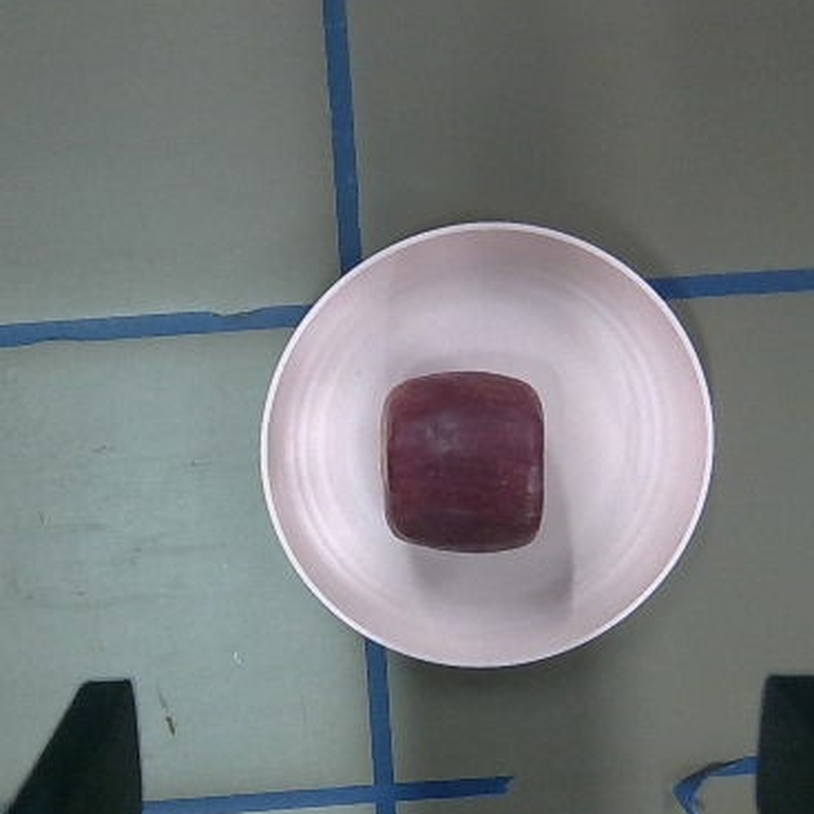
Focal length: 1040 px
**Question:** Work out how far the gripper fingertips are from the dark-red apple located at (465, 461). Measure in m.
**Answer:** 0.240 m

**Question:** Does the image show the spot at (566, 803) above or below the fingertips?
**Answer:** below

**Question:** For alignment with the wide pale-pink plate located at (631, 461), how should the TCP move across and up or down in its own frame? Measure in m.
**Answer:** right by 0.099 m and down by 0.029 m

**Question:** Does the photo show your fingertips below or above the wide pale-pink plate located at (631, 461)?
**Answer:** below

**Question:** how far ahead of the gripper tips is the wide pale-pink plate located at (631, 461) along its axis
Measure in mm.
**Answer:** 313 mm

